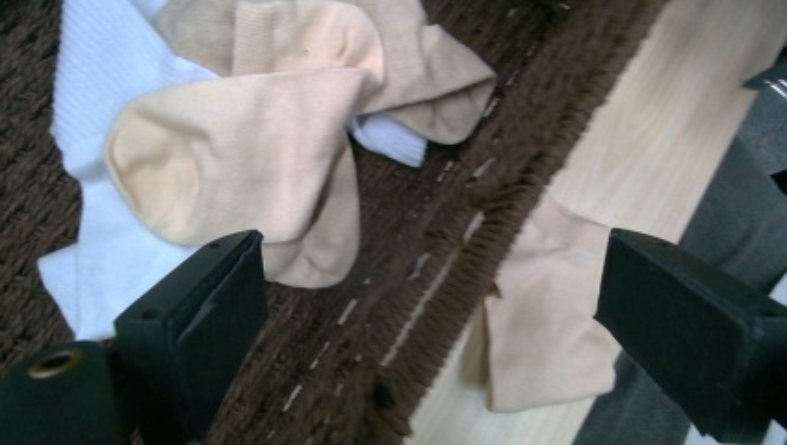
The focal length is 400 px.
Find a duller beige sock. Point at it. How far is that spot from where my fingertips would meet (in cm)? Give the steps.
Where the fingertips would meet: pixel (428, 249), depth ≈ 11.4 cm
Duller beige sock: pixel (231, 154), depth ≈ 18.3 cm
Ahead = object depth - fingertip depth = 18.3 - 11.4 = 6.9 cm
Right of the fingertips ≈ -8.4 cm
Down from the fingertips ≈ -3.8 cm
Total distance = √(ahead² + right² + down²) = √(6.9² + (-8.4)² + (-3.8)²) = 11.5 cm
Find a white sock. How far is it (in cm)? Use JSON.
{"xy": [119, 63], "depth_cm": 18.4}
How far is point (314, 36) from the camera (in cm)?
19.6
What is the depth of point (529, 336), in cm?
23.9
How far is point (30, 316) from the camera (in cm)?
19.2
